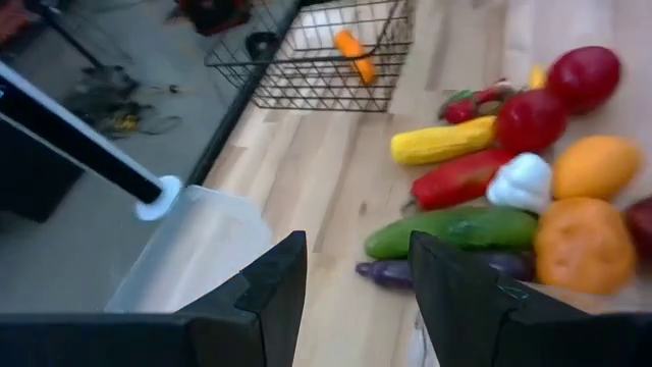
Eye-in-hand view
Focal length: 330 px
Prompt: What's the camera's distance to pixel (x=74, y=31) (m)? Leave out the unit.
Response: 3.37

Prompt: What's the camera's distance to pixel (x=32, y=32) (m)? Leave out the unit.
Response: 3.32

Prompt: What's the camera's distance to pixel (x=316, y=88) (m)? Leave out the unit.
Response: 0.56

Prompt: What's the camera's distance to pixel (x=391, y=126) (m)? Leave out the unit.
Response: 0.46

Prompt: What's the camera's distance to pixel (x=166, y=27) (m)? Leave out the unit.
Response: 3.24

